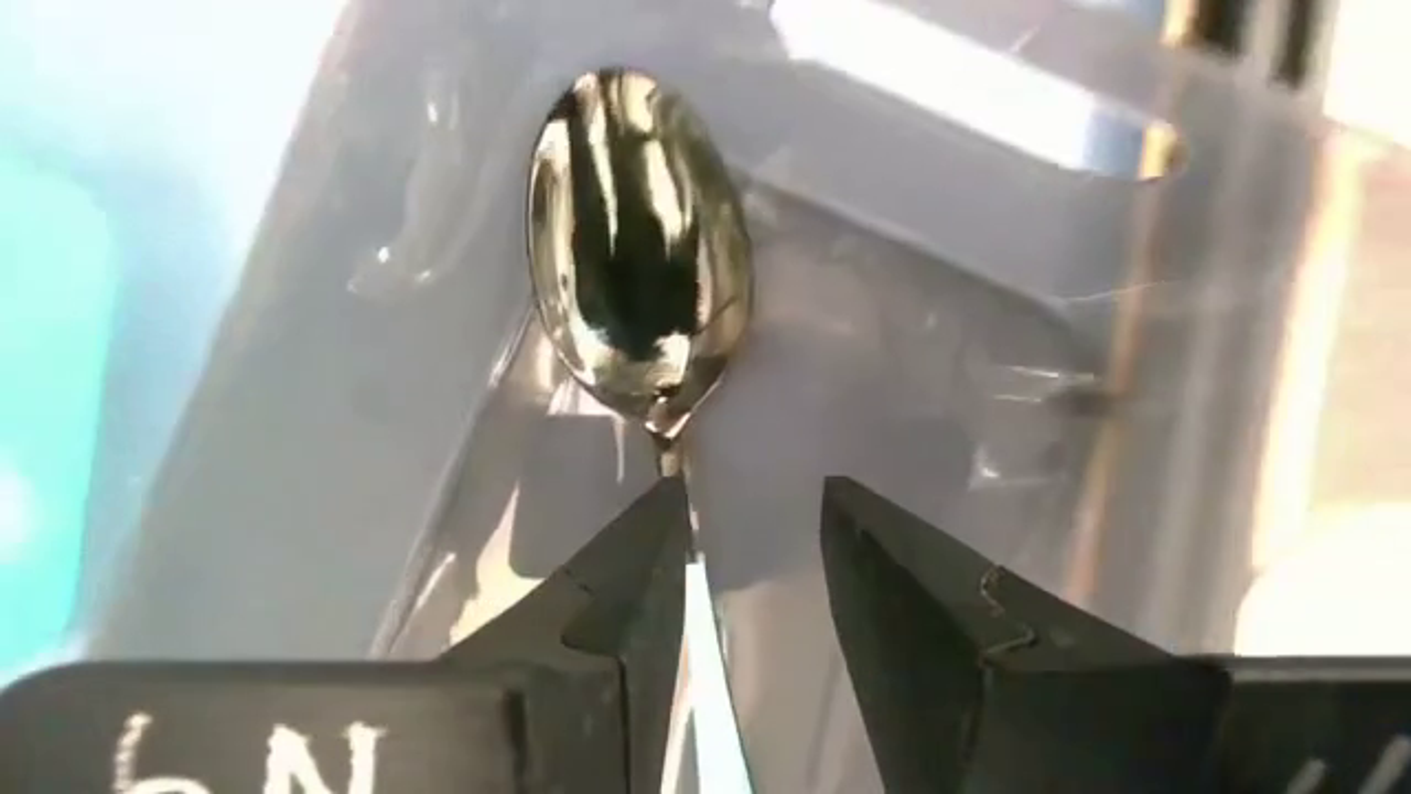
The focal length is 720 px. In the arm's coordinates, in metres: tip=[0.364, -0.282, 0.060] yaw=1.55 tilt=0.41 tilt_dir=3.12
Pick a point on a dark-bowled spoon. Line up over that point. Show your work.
Dark-bowled spoon: pixel (640, 243)
Where the gripper would land: (748, 486)
Gap right in the image ≈ -0.022 m
Gap up in the image ≈ 0.047 m
Image right, in the arm's axes = (cos(yaw), sin(yaw)) = (cos(1.55), sin(1.55)) = (0.021, 1.000)
Image up, in the arm's axes = (-sin(yaw), cos(yaw)) = (-1.000, 0.021)
Move = gap right * image right + gap up * image up = -0.022 * (0.021, 1.000) + 0.047 * (-1.000, 0.021) = (-0.047, -0.021) m
Goal = tip + move = (0.364, -0.282) + (-0.047, -0.021) = (0.317, -0.303) m
Length of the move = sqrt((-0.047)^2 + (-0.021)^2) = 0.051 m
Lined up before the move (within 0.02 m)? 0.051 >= 0.02, so no
